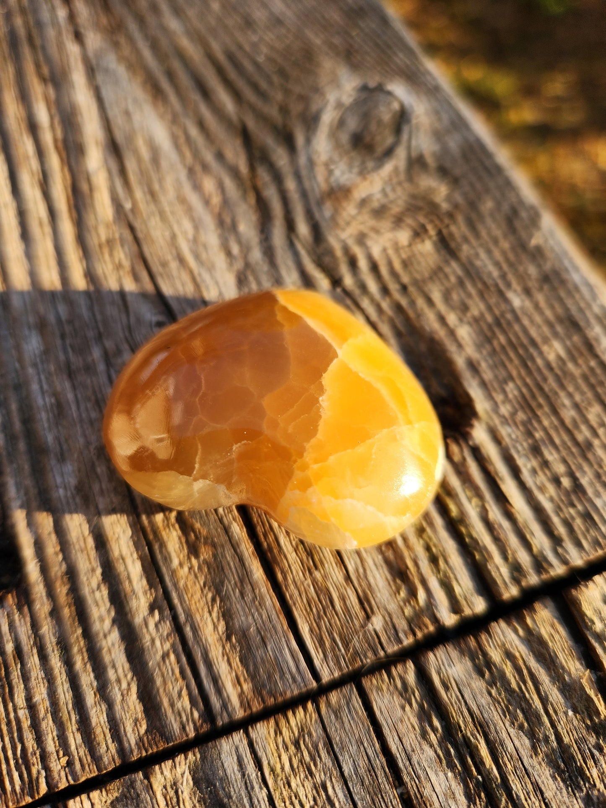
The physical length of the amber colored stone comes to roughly 6.2 cm.
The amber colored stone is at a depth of 13.0 cm.
